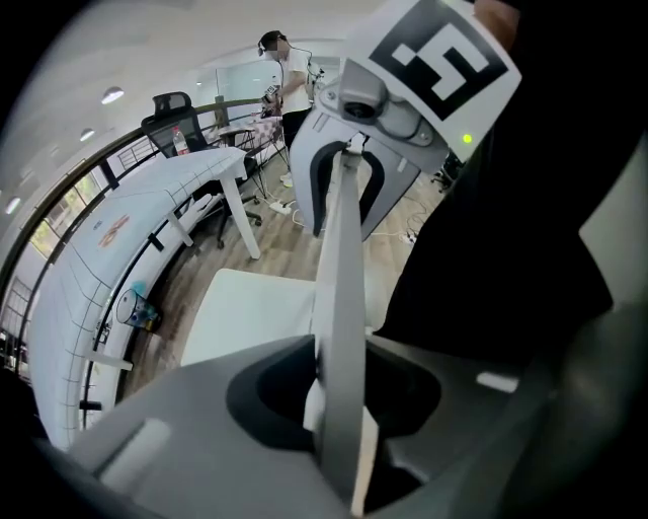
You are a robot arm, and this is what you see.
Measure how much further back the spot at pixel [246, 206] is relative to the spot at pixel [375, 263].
29.5 centimeters
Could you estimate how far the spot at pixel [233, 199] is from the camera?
67.5 centimeters
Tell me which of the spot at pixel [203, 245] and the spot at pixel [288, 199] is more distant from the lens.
the spot at pixel [288, 199]
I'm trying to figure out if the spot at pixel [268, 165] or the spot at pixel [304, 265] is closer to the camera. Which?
the spot at pixel [304, 265]
